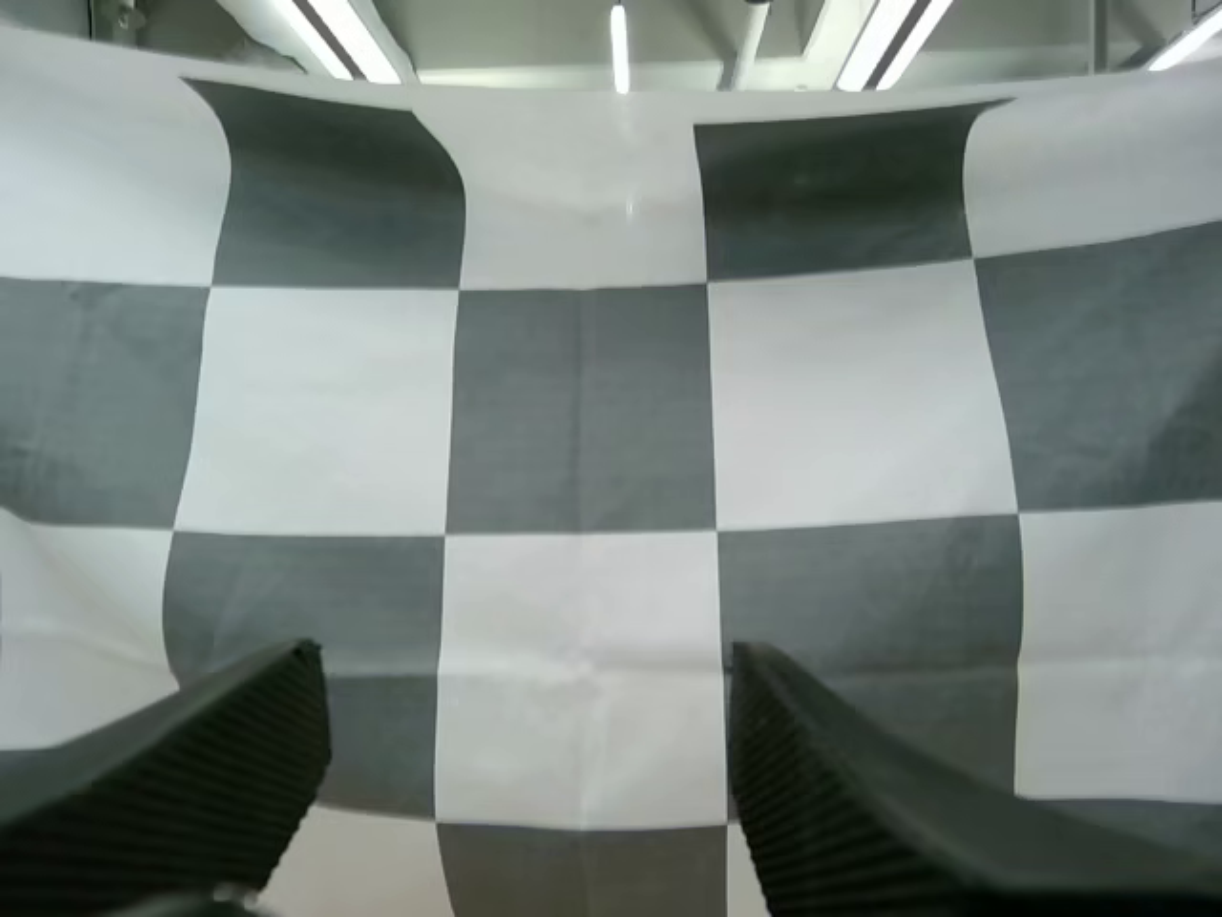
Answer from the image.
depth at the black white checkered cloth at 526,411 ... 0.43 m
